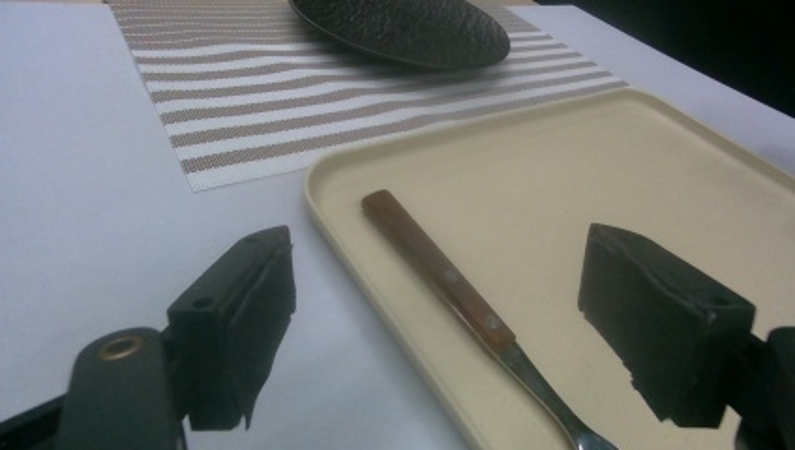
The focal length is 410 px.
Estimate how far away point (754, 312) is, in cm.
6.1
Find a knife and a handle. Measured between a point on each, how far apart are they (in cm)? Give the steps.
Knife: pixel (381, 207), depth ≈ 20.3 cm
Handle: pixel (398, 227), depth ≈ 19.6 cm
Offset across the image ≈ 1.3 cm
Depth offset = 20.3 - 19.6 = 0.7 cm
Straight-line distance = sqrt(offset across the image^2 + depth offset^2) = sqrt(1.3^2 + 0.7^2) = 1.5 cm
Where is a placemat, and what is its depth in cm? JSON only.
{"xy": [269, 98], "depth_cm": 26.9}
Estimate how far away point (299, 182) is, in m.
0.219
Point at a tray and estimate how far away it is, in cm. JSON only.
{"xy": [507, 180], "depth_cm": 25.7}
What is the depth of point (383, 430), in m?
0.141
